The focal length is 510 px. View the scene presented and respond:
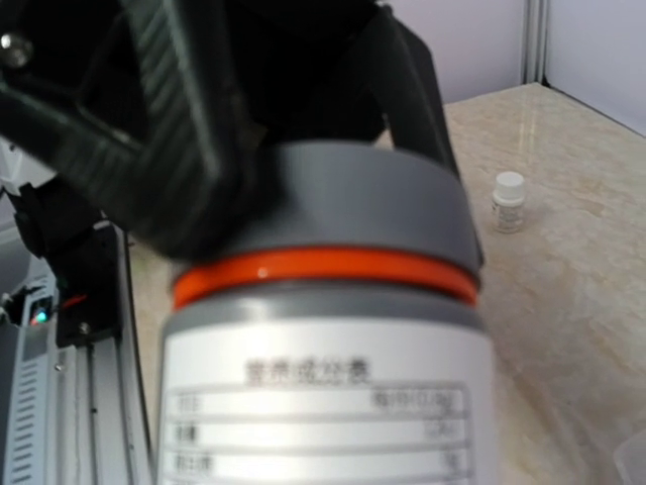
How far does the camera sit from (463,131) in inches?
28.44

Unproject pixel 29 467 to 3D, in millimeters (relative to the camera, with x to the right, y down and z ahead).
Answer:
(-240, 187, 375)

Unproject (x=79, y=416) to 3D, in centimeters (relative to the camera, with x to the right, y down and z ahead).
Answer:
(-20.8, 15.2, 41.3)

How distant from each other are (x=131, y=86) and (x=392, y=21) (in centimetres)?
6.8

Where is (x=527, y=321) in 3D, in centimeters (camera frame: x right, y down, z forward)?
(18.5, 7.0, 43.4)

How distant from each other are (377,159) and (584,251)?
1.656 feet

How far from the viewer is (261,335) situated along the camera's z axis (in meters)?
0.056

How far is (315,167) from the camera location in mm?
63

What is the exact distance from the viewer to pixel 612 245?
19.43 inches

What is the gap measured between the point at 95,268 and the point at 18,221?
99mm

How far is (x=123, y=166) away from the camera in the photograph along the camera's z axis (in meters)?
0.067

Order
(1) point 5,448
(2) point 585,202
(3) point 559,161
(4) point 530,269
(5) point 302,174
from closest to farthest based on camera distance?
(5) point 302,174, (1) point 5,448, (4) point 530,269, (2) point 585,202, (3) point 559,161

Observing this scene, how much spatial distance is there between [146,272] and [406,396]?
0.551m

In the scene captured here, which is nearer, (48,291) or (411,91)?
(411,91)

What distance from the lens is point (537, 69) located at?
2.865 ft

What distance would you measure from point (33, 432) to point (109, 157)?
17.24 inches

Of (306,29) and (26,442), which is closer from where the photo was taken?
(306,29)

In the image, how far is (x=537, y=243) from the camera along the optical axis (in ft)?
1.682

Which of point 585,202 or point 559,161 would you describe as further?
point 559,161

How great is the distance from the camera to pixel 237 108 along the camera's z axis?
6.0 cm

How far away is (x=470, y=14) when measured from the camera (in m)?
0.791

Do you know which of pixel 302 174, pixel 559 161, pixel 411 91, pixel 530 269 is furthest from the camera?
pixel 559 161

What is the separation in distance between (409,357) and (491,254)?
486 millimetres
